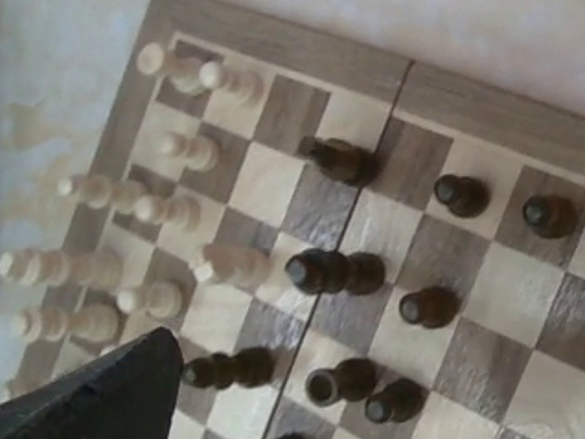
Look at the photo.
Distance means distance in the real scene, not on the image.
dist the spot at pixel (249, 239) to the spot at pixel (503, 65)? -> 13.0 cm
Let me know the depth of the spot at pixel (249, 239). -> 31.7 cm
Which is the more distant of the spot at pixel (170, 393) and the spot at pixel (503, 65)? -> the spot at pixel (503, 65)
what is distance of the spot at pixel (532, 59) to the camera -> 28.6 cm
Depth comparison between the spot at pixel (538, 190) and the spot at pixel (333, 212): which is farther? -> the spot at pixel (333, 212)
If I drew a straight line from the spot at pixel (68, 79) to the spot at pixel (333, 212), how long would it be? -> 19.9 cm
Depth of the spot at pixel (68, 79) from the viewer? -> 42.0 cm
